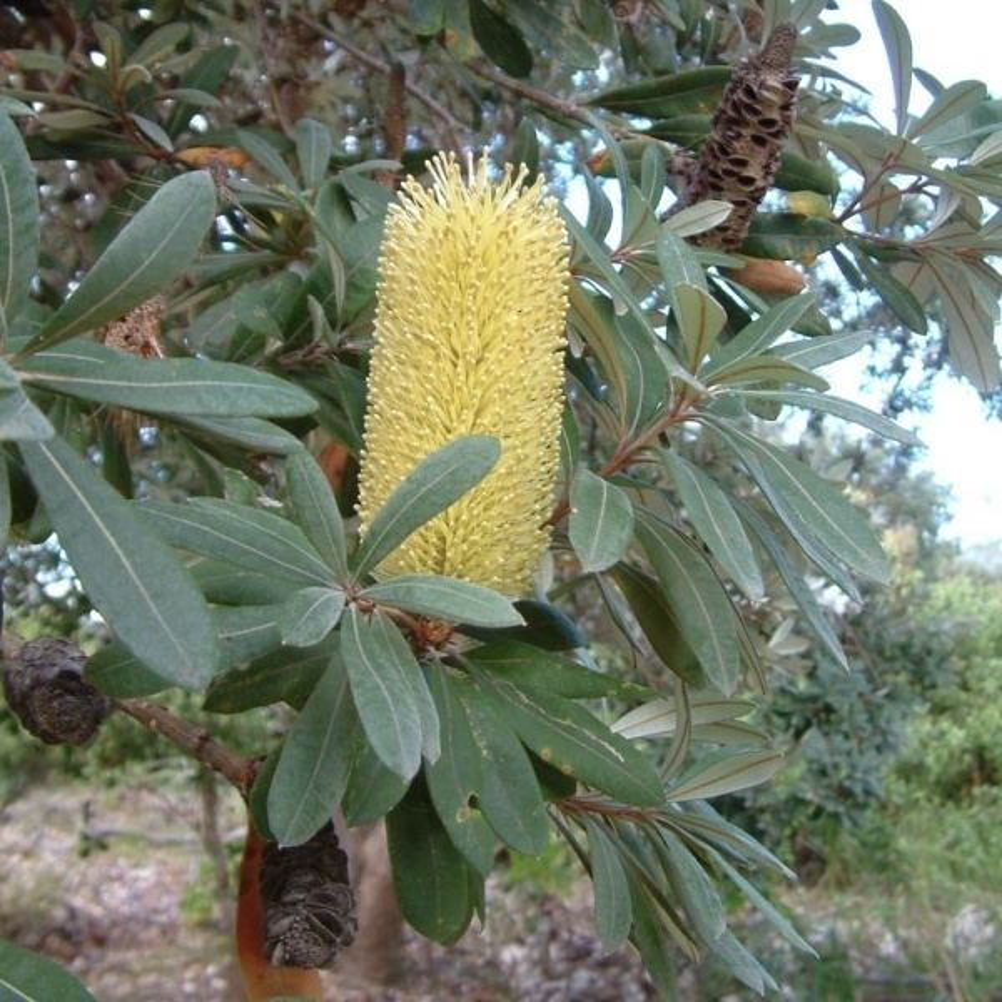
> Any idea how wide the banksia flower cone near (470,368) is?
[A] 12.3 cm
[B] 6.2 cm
B
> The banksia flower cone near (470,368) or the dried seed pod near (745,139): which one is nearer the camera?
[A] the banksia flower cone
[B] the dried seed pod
A
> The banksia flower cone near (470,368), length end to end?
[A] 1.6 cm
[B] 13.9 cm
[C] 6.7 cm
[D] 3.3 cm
B
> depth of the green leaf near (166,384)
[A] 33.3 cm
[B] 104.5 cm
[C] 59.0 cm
C
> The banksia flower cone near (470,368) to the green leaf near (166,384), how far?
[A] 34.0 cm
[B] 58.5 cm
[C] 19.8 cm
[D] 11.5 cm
D
